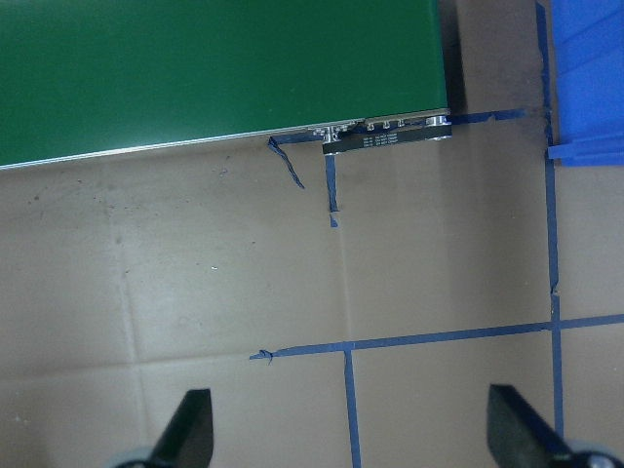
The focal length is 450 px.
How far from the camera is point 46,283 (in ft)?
1.702

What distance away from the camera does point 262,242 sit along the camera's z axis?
51.1 cm

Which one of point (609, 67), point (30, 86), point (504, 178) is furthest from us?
point (504, 178)

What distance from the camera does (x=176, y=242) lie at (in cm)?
51.2

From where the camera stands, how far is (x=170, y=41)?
1.378 ft

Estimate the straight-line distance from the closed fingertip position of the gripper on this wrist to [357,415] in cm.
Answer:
40.6

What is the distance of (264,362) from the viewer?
20.74 inches

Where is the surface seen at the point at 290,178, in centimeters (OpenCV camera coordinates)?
(-2.7, -6.1, 50.3)

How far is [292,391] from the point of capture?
0.531m

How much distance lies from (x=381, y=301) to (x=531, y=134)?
247 millimetres

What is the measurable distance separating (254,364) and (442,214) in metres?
0.274

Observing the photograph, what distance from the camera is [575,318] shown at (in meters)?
0.517

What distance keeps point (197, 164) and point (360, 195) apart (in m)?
0.183

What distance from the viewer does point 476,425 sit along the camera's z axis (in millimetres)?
532

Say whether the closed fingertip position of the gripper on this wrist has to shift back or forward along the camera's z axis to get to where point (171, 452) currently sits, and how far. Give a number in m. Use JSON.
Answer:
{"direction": "back", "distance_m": 0.050}

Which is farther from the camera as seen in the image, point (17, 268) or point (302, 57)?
point (17, 268)

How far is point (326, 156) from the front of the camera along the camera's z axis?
0.499 meters

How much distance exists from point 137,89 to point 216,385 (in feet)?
1.098

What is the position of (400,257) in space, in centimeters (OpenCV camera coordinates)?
(9.7, 2.7, 51.1)

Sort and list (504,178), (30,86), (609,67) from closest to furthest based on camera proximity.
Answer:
(609,67) < (30,86) < (504,178)

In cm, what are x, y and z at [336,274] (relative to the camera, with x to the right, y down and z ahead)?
(2.6, 4.6, 51.4)

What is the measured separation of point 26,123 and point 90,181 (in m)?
0.092

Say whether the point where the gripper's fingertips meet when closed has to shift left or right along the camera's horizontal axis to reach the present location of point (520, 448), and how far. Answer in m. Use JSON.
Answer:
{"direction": "right", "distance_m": 0.044}

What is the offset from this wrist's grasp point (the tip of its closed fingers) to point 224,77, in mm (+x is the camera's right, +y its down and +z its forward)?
(-95, -203, 262)

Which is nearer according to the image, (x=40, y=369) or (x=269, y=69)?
(x=269, y=69)

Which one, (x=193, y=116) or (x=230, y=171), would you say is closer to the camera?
(x=193, y=116)

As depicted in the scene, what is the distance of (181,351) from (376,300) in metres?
0.233
